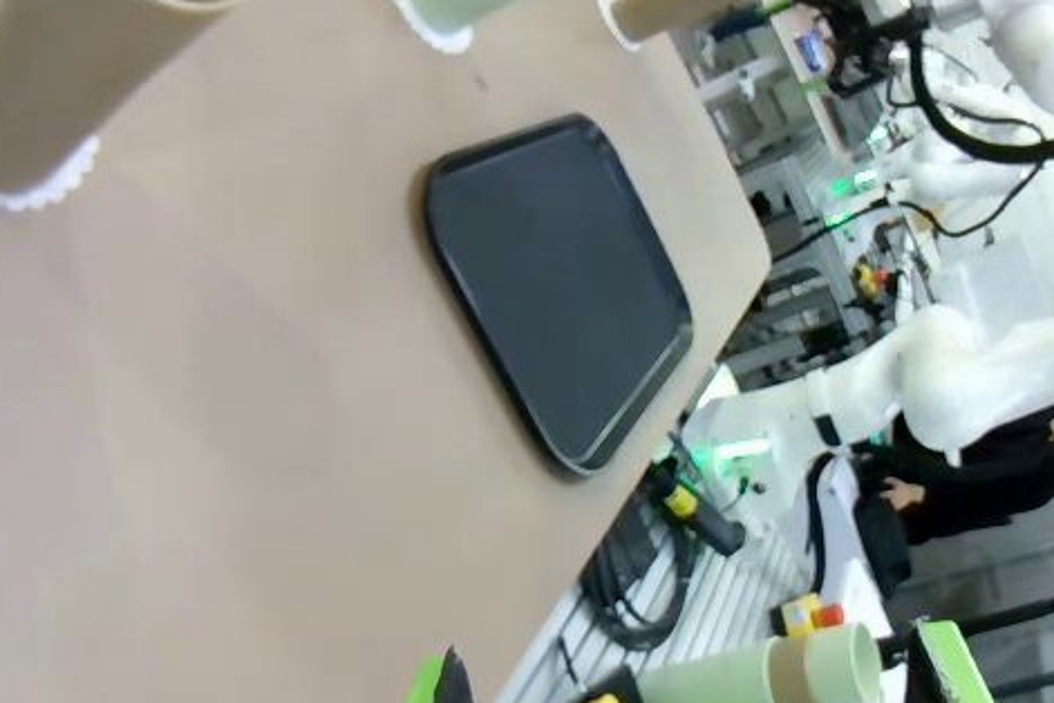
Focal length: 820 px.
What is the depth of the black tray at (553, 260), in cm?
68.4
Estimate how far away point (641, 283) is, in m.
0.795
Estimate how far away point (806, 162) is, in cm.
261.6
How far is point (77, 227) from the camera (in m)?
0.311
